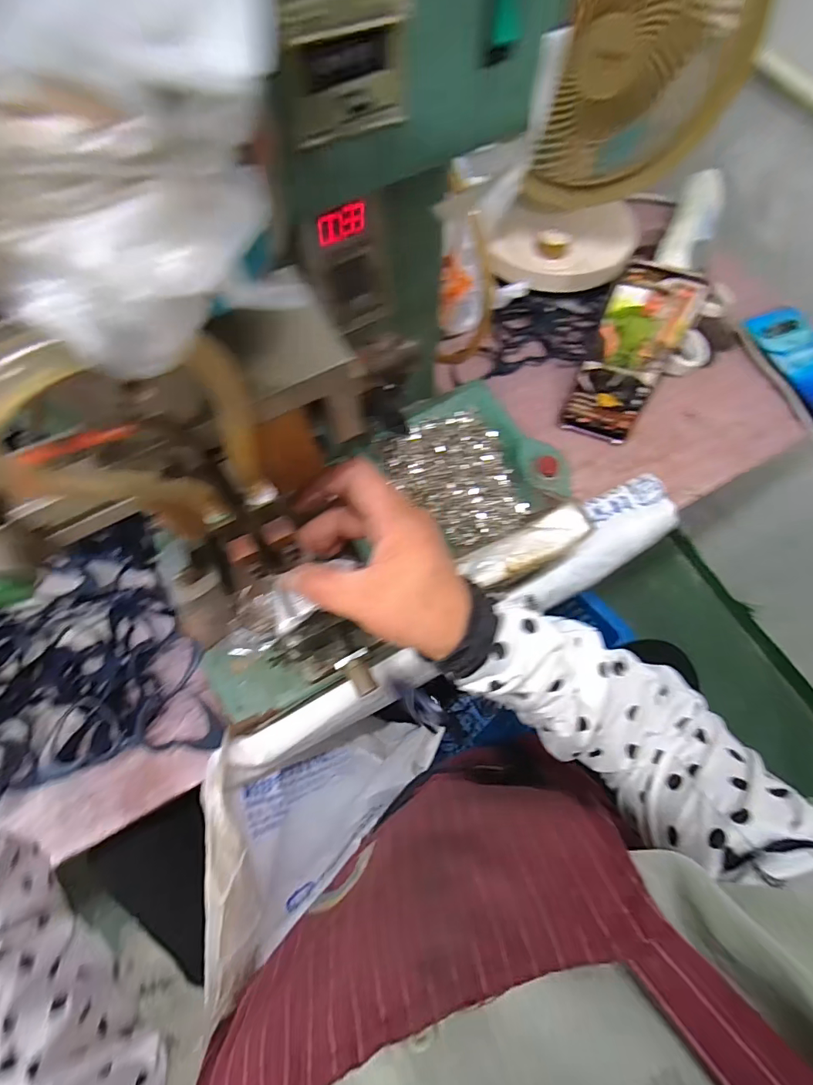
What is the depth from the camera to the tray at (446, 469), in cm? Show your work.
Opposite edges: (350, 451), (570, 498)
Real size across the line of sight ≈ 21.1 cm
Size in the image = √((570 - 350)² + (498 - 451)²) = 225 px
Focal length ≈ 450 px
Depth = focal length · real size / size in the image = 450 · 21.1 / 225 = 42.2 cm
